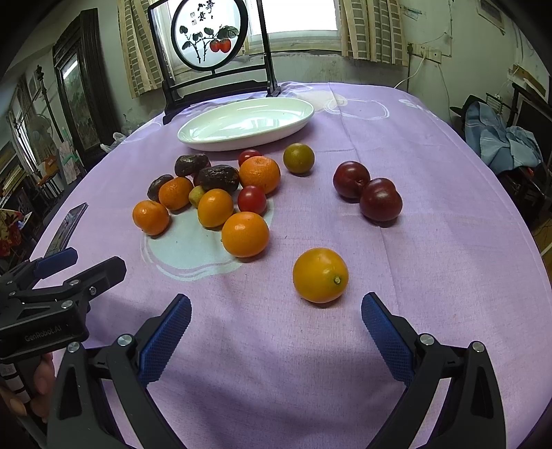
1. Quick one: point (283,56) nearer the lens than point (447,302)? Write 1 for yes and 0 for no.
0
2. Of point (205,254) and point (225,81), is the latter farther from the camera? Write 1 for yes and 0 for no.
1
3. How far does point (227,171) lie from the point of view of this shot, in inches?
about 8 inches
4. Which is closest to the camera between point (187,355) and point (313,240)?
point (187,355)
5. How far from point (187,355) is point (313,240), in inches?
about 6 inches
